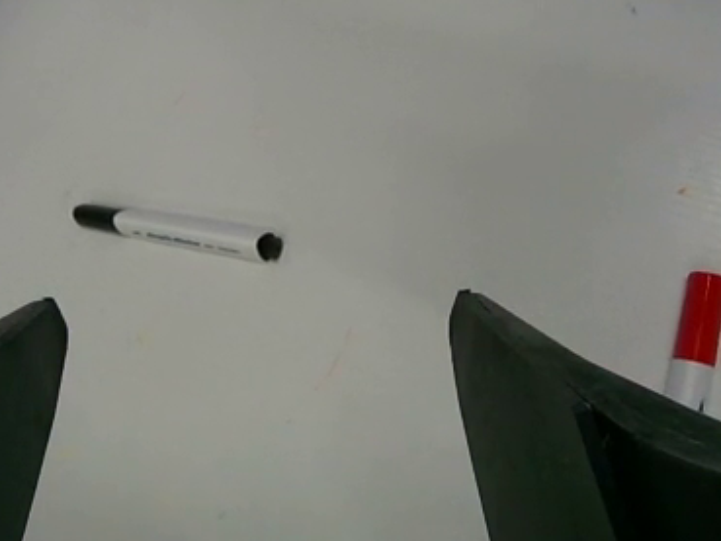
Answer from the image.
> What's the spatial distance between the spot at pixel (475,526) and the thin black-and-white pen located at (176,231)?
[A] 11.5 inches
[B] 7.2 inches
B
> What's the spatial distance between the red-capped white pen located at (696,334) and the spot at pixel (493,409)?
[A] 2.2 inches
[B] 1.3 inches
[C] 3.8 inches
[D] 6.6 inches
D
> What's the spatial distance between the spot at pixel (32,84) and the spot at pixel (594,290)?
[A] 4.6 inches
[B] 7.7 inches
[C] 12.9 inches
C
